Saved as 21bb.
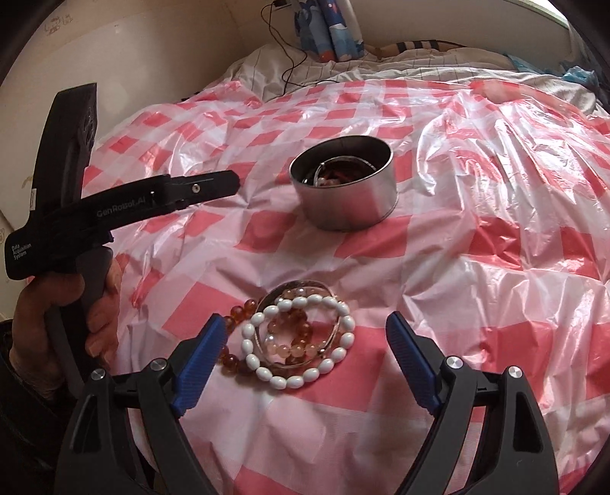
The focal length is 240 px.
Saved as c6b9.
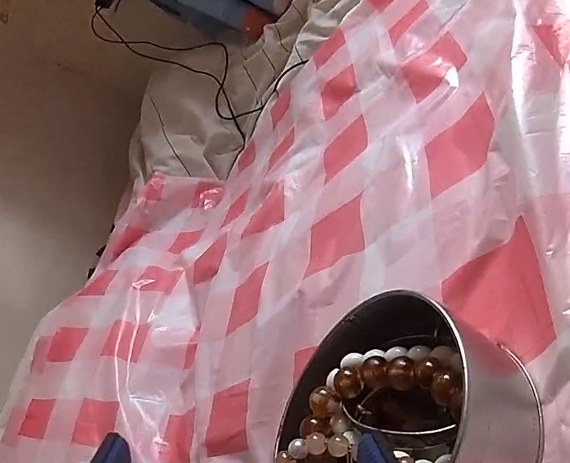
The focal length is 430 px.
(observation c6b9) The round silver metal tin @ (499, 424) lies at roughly 106 mm from the camera.
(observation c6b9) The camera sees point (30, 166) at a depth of 921 mm.
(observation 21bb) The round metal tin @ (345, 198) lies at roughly 178 mm from the camera.
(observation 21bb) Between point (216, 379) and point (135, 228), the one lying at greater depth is point (135, 228).
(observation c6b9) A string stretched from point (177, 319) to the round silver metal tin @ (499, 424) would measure 435 mm.
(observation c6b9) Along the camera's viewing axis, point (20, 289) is 763 mm out.
